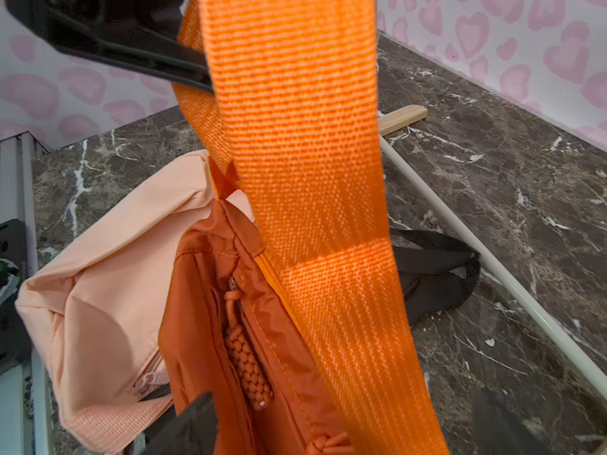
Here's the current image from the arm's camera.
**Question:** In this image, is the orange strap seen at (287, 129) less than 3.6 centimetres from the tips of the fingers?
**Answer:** No.

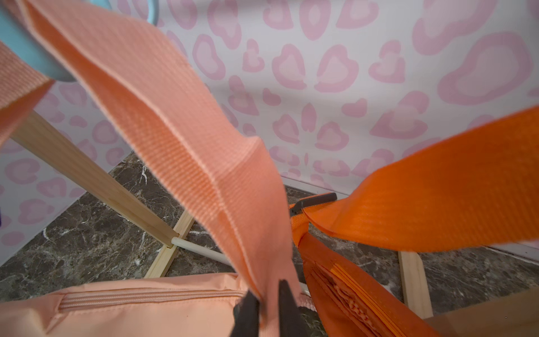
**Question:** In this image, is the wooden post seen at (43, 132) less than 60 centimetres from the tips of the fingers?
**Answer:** Yes.

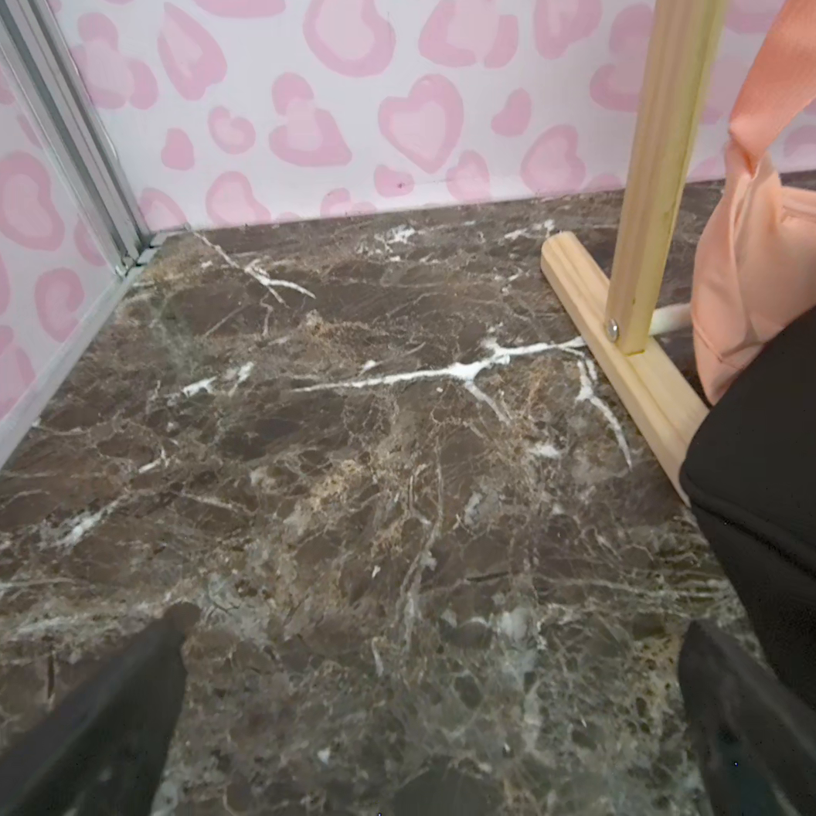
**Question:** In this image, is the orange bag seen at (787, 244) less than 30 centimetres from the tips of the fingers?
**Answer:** Yes.

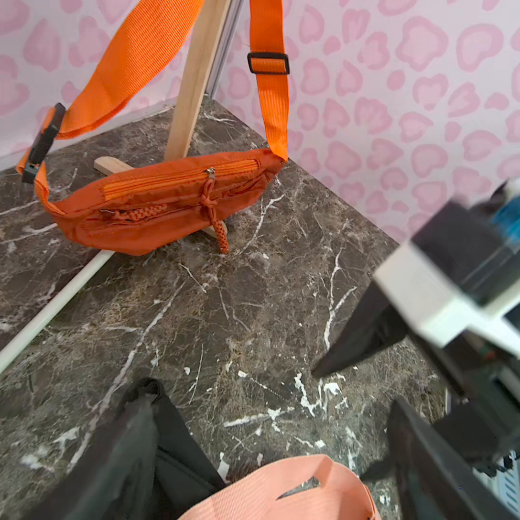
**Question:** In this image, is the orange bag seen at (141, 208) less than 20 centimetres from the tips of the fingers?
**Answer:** No.

